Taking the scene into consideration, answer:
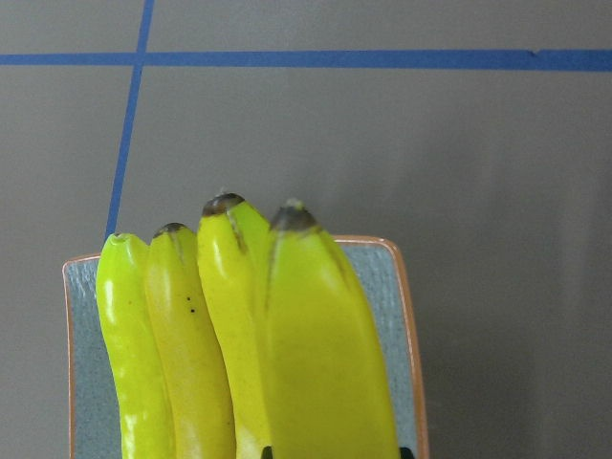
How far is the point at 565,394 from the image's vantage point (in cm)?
20.0

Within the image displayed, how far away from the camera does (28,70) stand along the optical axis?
0.40m

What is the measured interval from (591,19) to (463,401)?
18.9cm

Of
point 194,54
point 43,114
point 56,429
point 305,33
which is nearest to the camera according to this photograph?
point 305,33

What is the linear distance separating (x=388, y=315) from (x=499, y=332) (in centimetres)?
7.1

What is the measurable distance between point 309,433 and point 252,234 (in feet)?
0.26

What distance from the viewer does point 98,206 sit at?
35.1cm

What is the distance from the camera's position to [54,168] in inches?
14.94

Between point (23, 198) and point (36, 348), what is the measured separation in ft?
0.44

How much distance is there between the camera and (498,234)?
8.49 inches

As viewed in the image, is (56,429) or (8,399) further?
(8,399)

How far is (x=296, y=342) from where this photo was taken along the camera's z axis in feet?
0.41

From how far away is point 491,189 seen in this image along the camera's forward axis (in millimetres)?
218

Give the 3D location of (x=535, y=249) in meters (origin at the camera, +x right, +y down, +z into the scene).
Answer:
(0.108, 0.008, 0.208)

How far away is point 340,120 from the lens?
257 millimetres

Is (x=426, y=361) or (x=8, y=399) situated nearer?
(x=426, y=361)

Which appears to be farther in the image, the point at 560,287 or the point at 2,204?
the point at 2,204

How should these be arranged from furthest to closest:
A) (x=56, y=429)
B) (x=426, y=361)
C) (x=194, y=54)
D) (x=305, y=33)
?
(x=56, y=429), (x=194, y=54), (x=305, y=33), (x=426, y=361)

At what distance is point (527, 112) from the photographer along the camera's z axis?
0.695 ft

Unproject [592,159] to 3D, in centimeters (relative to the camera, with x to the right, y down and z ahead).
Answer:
(12.9, -3.2, 19.9)

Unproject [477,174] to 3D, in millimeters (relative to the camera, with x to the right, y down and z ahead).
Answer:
(85, -28, 221)

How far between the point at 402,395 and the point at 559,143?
0.14 metres

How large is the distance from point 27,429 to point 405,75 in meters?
0.42
